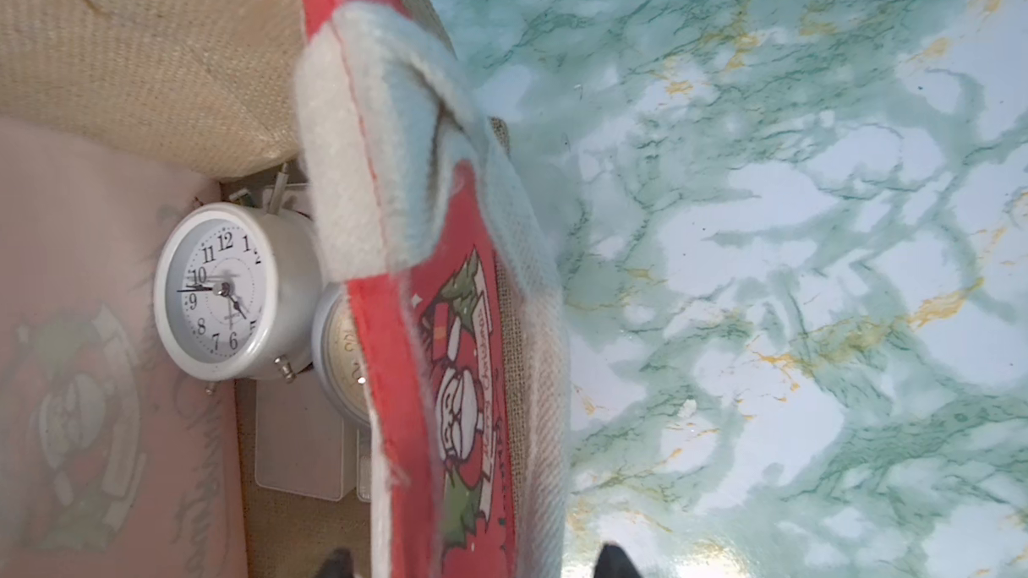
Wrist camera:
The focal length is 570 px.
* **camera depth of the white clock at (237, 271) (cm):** 27.7
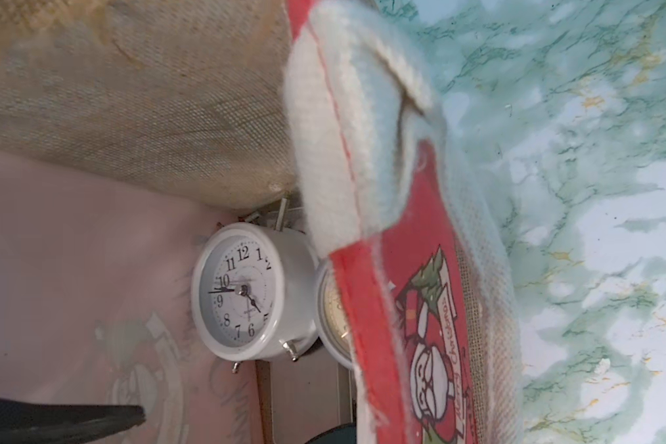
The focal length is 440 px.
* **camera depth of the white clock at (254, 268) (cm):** 28.1
